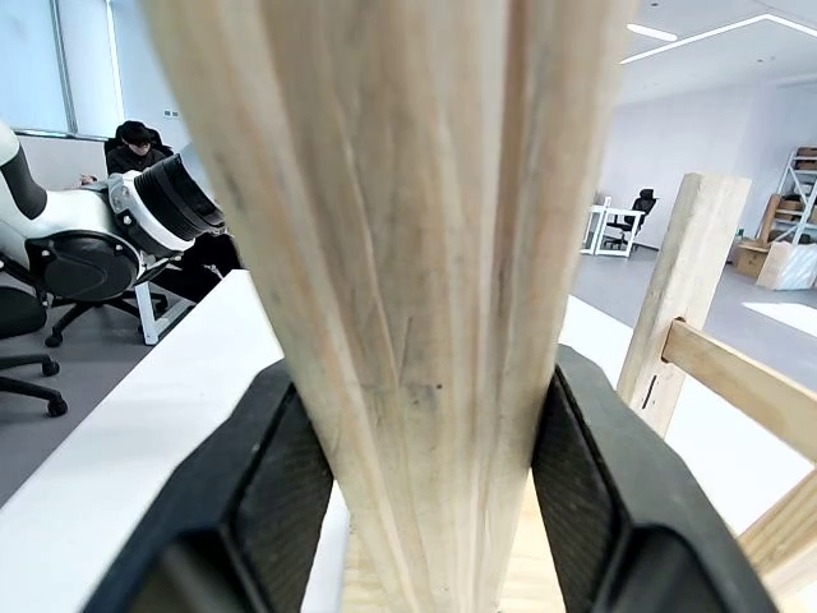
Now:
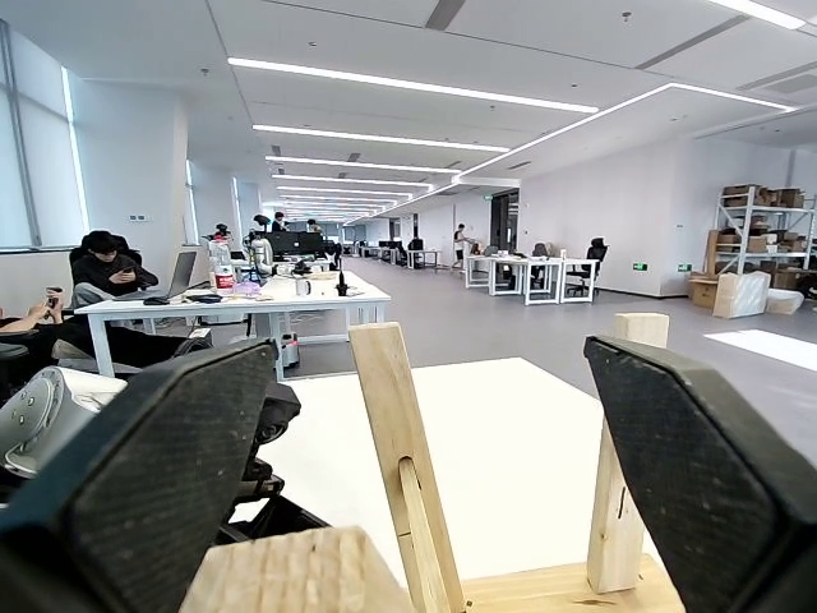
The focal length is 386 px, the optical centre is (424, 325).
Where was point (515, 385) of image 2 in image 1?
hidden
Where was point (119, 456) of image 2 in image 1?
on the gripper
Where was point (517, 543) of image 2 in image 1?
hidden
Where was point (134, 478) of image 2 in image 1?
on the gripper
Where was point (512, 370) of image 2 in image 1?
hidden
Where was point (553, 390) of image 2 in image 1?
[582, 312]
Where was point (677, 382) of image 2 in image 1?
on the gripper
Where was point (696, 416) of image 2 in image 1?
on the gripper
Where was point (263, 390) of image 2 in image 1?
on the gripper
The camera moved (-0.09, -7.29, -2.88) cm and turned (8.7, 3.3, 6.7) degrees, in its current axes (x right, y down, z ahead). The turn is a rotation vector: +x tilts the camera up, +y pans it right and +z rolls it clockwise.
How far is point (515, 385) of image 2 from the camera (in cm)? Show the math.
In image 1: hidden, so can't triangulate
Estimated depth ≈ 79.7 cm
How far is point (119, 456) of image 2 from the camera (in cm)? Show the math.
In image 1: it moves with the camera, so can't triangulate
Estimated depth ≈ 5.8 cm
